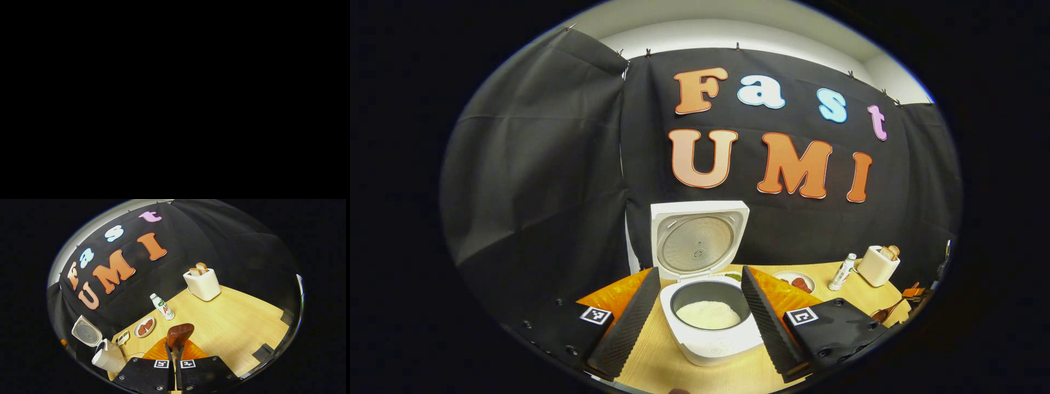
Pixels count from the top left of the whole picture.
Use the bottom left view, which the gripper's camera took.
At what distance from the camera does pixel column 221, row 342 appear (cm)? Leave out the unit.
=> 22.2
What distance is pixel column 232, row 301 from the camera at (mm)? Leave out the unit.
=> 343
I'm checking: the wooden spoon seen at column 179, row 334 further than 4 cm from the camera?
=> yes
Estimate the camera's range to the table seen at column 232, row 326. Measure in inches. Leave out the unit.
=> 9.8
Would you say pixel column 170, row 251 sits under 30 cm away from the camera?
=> no
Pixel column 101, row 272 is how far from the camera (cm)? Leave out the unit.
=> 52.3
